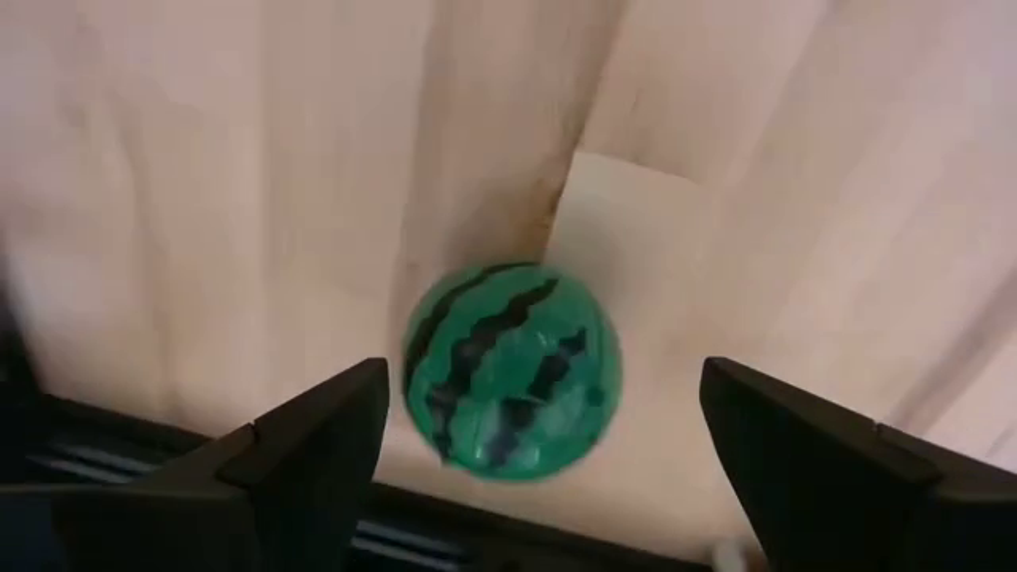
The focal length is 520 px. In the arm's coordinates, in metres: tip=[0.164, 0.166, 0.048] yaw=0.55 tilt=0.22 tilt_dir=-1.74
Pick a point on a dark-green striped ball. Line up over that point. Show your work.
Dark-green striped ball: at (507, 374)
Spot straight below the gripper: (556, 350)
Error right in the picture ≈ -0.010 m
Error up in the picture ≈ -0.003 m
Picture right, in the arm's axes = (cos(yaw), sin(yaw)) = (cos(0.55), sin(0.55)) = (0.853, 0.523)
Picture up, in the arm's axes = (-sin(yaw), cos(yaw)) = (-0.523, 0.853)
Move = error right * picture right + error up * picture up = -0.010 * (0.853, 0.523) + (-0.003) * (-0.523, 0.853) = (-0.007, -0.008) m
Goal = tip + move = (0.164, 0.166) + (-0.007, -0.008) = (0.157, 0.158) m
Length of the move = sqrt((-0.007)^2 + (-0.008)^2) = 0.011 m
Lined up before the move (within 0.02 m)? 0.011 < 0.02, so yes
